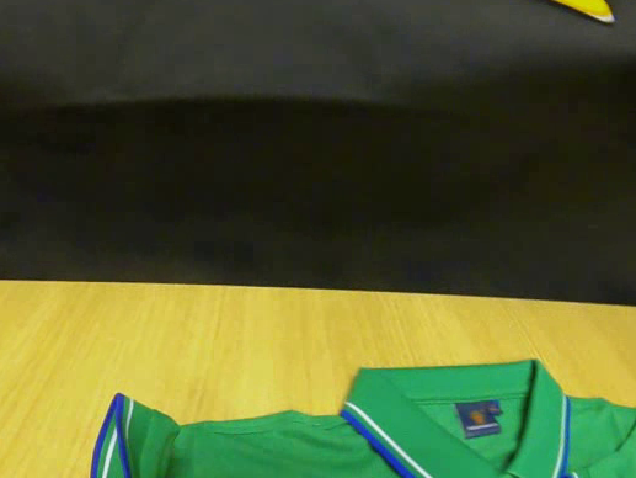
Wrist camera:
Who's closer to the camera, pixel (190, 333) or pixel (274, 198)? pixel (190, 333)
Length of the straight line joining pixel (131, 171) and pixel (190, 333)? ~6.0 in
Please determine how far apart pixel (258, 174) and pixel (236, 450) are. ~8.6 in
